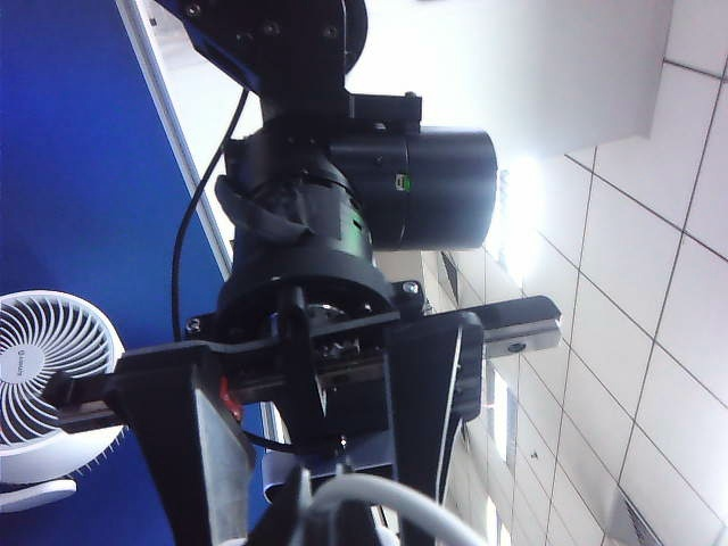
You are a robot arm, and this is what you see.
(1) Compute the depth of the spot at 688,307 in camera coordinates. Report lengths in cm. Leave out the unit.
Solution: 191.3
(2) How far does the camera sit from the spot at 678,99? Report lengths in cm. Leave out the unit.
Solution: 173.6
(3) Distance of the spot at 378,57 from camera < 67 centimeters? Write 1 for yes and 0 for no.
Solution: 0
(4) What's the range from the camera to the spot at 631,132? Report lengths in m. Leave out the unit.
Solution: 1.918
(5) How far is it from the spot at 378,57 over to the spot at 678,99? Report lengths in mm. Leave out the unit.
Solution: 1016
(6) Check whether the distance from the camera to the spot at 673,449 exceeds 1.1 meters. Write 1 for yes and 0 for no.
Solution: 1
